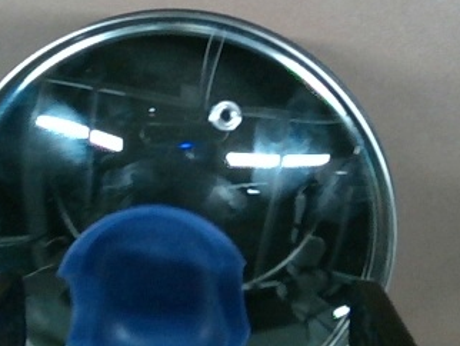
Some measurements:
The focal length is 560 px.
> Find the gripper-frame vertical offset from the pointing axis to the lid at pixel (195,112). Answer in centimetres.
up: 5.5 cm
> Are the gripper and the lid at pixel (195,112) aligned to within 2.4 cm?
no
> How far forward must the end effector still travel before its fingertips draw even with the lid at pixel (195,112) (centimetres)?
3.8 cm
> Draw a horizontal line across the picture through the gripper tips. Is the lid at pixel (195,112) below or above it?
above
